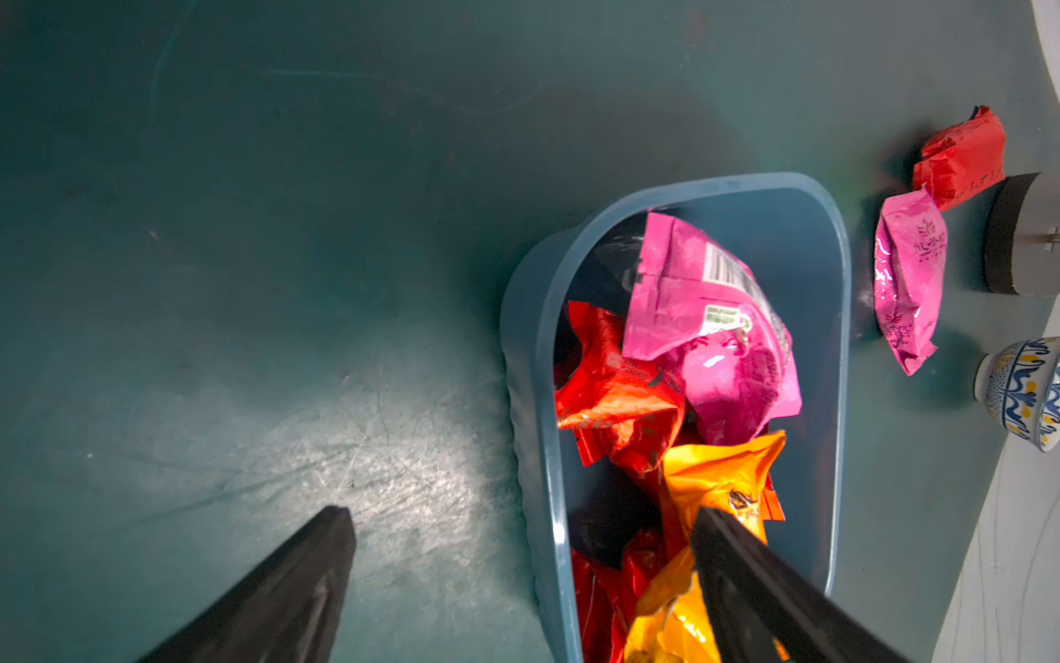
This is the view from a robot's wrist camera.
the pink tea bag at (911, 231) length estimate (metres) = 0.12
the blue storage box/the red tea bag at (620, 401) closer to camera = red tea bag
